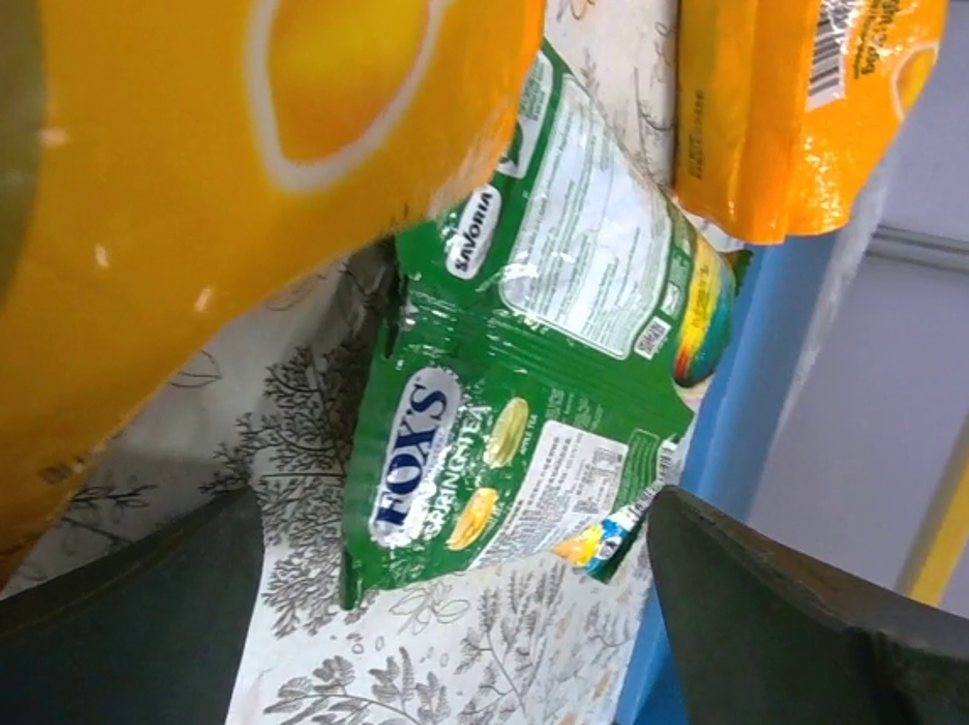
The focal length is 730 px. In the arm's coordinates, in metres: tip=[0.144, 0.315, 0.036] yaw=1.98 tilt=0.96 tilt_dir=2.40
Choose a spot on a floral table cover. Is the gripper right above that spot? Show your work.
Floral table cover: pixel (421, 702)
Spot straight below the gripper: (381, 470)
Gap right in the picture ≈ 0.027 m
Gap up in the picture ≈ -0.119 m
Picture right, in the arm's axes = (cos(yaw), sin(yaw)) = (cos(1.98), sin(1.98)) = (-0.398, 0.917)
Picture up, in the arm's axes = (-sin(yaw), cos(yaw)) = (-0.917, -0.398)
Move = gap right × picture right + gap up × picture up = 0.027 × (-0.398, 0.917) + (-0.119) × (-0.917, -0.398) = (0.098, 0.072) m
New position = tip + move = (0.144, 0.315) + (0.098, 0.072) = (0.242, 0.387) m
Distance to move = √(0.098² + 0.072²) = 0.122 m
Lined up (within 0.02 m)? 0.122 ≥ 0.02, so no
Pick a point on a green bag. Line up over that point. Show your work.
Green bag: pixel (557, 328)
Spot straight below the gripper: (381, 470)
Gap right in the picture ≈ 0.054 m
Gap up in the picture ≈ 0.017 m
Picture right, in the arm's axes = (cos(yaw), sin(yaw)) = (cos(1.98), sin(1.98)) = (-0.398, 0.917)
Picture up, in the arm's axes = (-sin(yaw), cos(yaw)) = (-0.917, -0.398)
Move = gap right × picture right + gap up × picture up = 0.054 × (-0.398, 0.917) + 0.017 × (-0.917, -0.398) = (-0.037, 0.043) m
New position = tip + move = (0.144, 0.315) + (-0.037, 0.043) = (0.107, 0.358) m
Distance to move = √((-0.037)² + 0.043²) = 0.057 m
Lined up before moving (within 0.02 m)? 0.057 ≥ 0.02, so no
